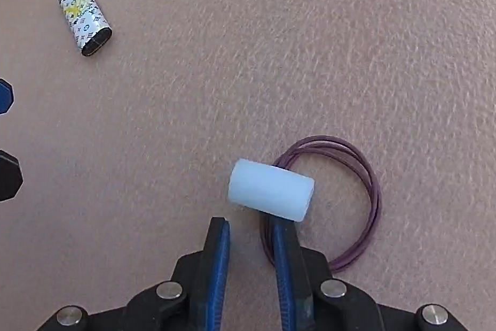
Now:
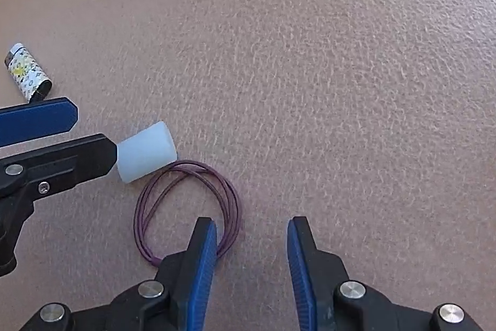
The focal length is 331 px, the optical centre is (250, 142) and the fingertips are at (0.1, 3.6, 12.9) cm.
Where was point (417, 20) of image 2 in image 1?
out of view
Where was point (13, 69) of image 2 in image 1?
[66, 6]
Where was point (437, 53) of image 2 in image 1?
out of view
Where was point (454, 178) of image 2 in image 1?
out of view
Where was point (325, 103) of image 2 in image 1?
[441, 142]
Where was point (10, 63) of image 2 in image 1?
out of view
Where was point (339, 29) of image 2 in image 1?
[468, 56]
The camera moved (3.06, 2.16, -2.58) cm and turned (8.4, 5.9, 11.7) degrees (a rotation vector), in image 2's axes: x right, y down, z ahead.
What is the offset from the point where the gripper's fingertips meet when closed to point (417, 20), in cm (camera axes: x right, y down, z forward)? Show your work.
Same point in image 1: out of view, so can't triangulate
Depth ~ 15.6 cm
Right of the camera ~ 9.2 cm
Down from the camera ~ -6.7 cm
From the fingertips = (right, down, depth) - fingertips = (9.2, -6.7, 15.6) - (0.1, 3.6, 12.9) = (9.1, -10.3, 2.7) cm
Would the fingertips close on that exact spot? no
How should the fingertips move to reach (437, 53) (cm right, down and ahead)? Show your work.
Same point in image 1: out of view, so can't triangulate
Depth ~ 14.6 cm
Right of the camera ~ 9.7 cm
Down from the camera ~ -4.6 cm
From the fingertips = (right, down, depth) - fingertips = (9.7, -4.6, 14.6) - (0.1, 3.6, 12.9) = (9.6, -8.2, 1.7) cm
Would the fingertips close on that exact spot? no
